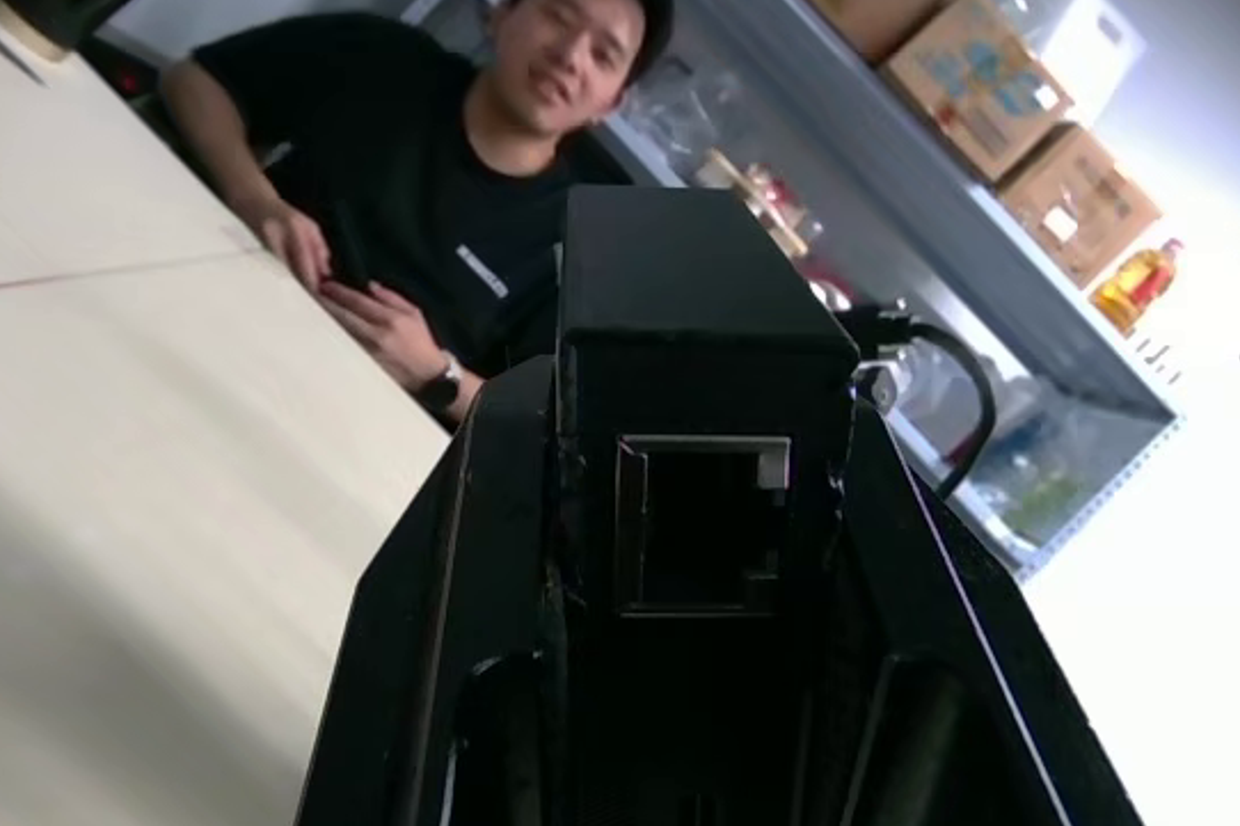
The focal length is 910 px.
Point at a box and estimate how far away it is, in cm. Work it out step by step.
Position in the image: (968, 74)
Opposite edges: (927, 27), (1040, 141)
Span in pixels = sqrt((1040 - 927)^2 + (141 - 27)^2) = 161 px
Actual span: about 25.1 cm
Depth = focal length * actual span / span in pixels = 910 * 25.1 / 161 = 141.9 cm
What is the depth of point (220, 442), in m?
0.42
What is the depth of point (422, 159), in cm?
102.4
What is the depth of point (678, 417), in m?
0.07
